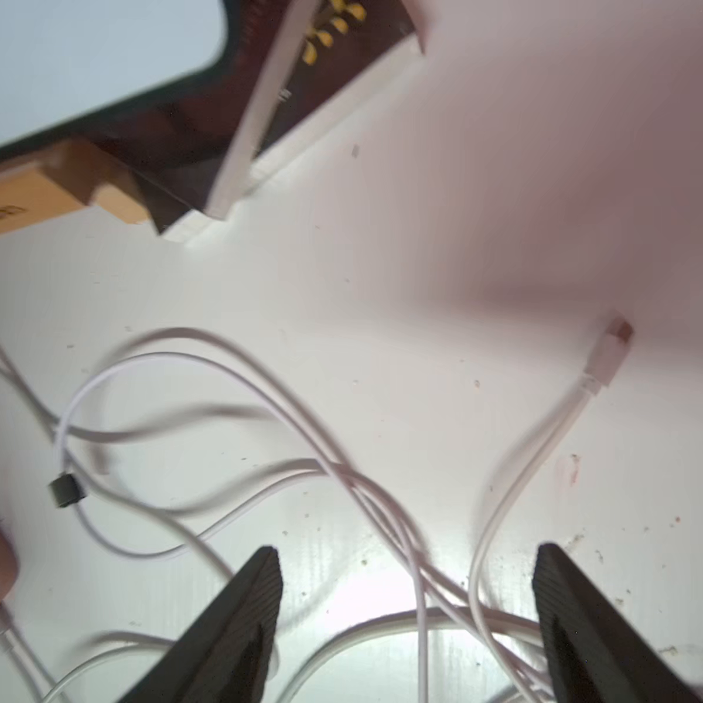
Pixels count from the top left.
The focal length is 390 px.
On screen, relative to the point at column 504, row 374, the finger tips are lower.
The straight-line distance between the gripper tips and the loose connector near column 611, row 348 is 11.6 centimetres.
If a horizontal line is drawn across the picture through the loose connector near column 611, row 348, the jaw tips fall below it.
